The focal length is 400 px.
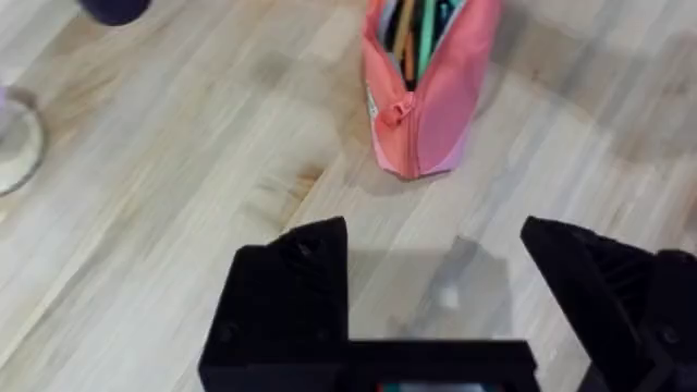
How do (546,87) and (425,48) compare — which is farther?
(546,87)

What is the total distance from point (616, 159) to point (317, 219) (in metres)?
0.289

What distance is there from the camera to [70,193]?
1.248 feet

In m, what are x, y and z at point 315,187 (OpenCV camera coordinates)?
(-0.029, -0.012, 0.376)

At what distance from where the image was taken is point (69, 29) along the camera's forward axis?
1.373ft

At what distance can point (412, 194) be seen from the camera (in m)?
0.373

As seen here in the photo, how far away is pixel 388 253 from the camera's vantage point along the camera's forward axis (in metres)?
0.362

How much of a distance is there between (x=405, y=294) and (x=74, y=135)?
35.7cm

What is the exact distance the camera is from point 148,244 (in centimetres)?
36.8

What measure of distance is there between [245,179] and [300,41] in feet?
0.504

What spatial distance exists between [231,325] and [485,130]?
32.6 cm

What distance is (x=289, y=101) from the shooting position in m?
0.395

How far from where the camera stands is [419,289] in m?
0.355

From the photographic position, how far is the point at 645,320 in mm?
134

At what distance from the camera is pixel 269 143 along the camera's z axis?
1.268ft

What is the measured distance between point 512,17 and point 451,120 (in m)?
0.170

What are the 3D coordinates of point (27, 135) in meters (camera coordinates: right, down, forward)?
(-0.309, -0.063, 0.386)

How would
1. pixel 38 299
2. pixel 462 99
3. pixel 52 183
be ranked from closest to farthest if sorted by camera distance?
pixel 462 99, pixel 38 299, pixel 52 183

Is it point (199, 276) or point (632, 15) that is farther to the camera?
point (632, 15)

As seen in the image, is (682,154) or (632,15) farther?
(632,15)

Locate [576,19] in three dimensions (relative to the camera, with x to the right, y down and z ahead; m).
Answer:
(0.237, -0.185, 0.406)

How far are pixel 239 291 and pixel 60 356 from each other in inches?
12.29

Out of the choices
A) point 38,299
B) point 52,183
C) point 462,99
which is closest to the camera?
point 462,99
